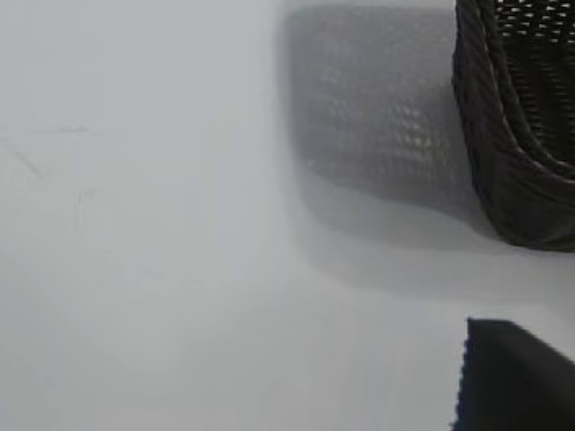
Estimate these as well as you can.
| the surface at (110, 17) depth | 511 millimetres. |
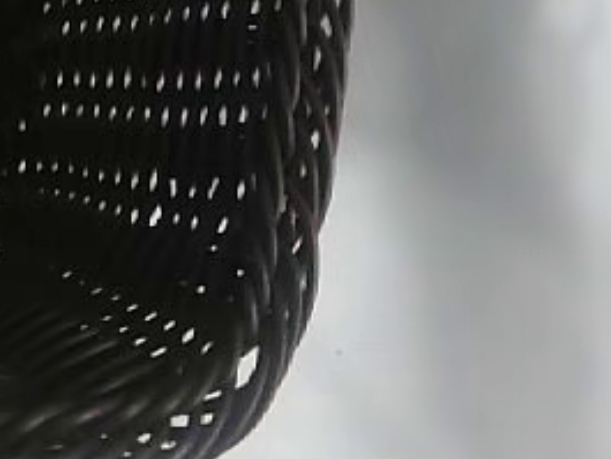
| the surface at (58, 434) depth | 218 millimetres. |
